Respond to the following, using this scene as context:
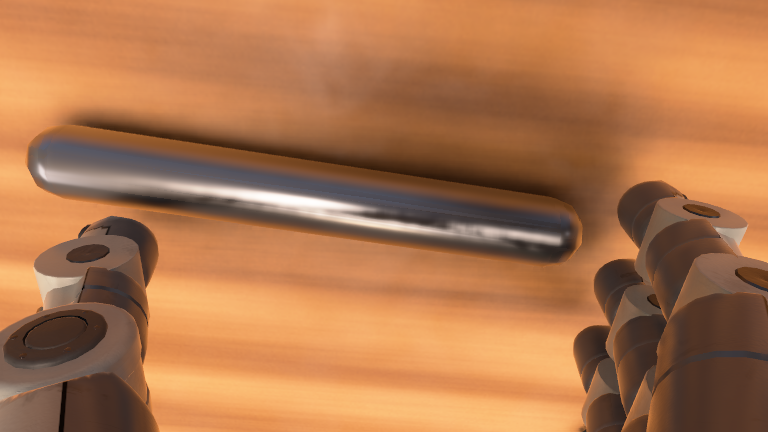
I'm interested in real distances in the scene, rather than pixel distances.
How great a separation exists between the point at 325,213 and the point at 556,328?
13.0cm

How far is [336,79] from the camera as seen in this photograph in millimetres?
161

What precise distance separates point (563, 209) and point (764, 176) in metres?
0.090

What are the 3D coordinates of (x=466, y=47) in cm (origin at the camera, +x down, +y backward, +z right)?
(-6.1, -15.6, 3.0)

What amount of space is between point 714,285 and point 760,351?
0.022m

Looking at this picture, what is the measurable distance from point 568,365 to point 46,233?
9.94 inches

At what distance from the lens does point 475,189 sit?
0.531 feet

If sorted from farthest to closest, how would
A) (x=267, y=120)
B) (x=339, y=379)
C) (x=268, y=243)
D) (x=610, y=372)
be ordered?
(x=339, y=379) → (x=268, y=243) → (x=267, y=120) → (x=610, y=372)

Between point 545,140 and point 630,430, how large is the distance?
0.358ft

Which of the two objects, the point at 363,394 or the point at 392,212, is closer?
the point at 392,212

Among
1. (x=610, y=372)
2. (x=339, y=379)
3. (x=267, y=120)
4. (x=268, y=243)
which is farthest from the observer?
(x=339, y=379)

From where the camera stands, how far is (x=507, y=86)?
0.162 meters

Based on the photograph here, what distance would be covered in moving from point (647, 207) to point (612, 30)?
2.65 inches

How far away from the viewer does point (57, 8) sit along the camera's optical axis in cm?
15.2

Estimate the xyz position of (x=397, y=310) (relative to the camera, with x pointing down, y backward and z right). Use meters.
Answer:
(0.045, -0.204, 0.006)

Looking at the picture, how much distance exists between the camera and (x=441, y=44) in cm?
15.6

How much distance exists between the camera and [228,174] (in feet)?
0.495

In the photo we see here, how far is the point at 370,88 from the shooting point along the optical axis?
0.162m

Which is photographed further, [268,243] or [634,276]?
[268,243]

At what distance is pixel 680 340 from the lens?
0.072 metres

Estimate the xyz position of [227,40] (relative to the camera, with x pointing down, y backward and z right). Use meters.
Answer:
(-0.064, -0.156, -0.057)

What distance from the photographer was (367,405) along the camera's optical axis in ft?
0.754

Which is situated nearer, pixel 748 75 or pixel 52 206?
pixel 748 75
